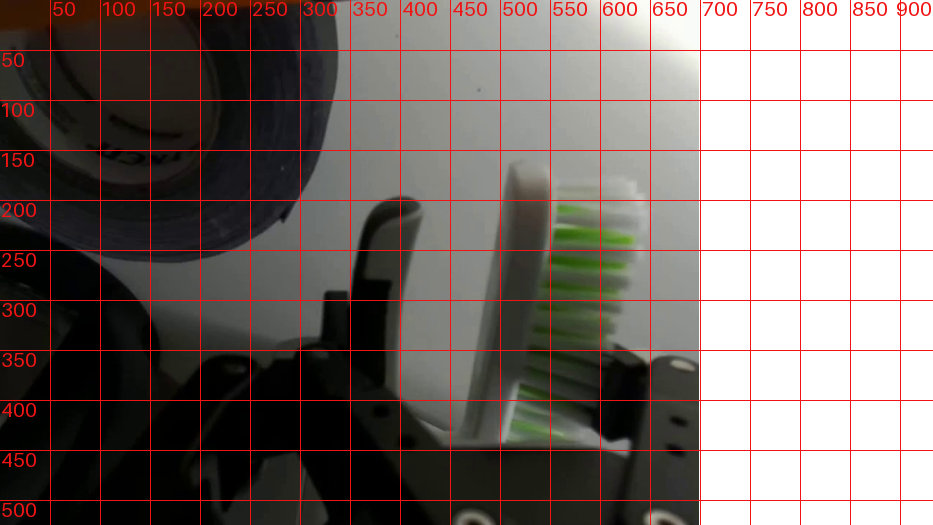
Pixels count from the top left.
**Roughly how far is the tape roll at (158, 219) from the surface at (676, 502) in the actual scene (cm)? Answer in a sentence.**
Taking depth into account, the tape roll at (158, 219) and the surface at (676, 502) are 18 cm apart.

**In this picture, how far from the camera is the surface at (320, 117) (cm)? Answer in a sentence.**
The z-distance from the camera to the surface at (320, 117) is 18 cm.

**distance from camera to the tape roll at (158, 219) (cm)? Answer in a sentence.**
The distance between the camera and the tape roll at (158, 219) comes out to 20 cm.

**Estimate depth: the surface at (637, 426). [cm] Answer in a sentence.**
The image puts the surface at (637, 426) at a depth of 9 cm.

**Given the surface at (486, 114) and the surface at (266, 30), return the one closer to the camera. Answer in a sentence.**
Weighing the surface at (486, 114) against the surface at (266, 30) for camera distance, the nearer is the surface at (266, 30).

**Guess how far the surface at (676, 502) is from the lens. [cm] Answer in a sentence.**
In this image, the depth of the surface at (676, 502) is roughly 7 cm.

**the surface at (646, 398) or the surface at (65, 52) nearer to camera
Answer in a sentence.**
Between the surface at (65, 52) and the surface at (646, 398), the nearer to the camera turns out to be the surface at (646, 398).

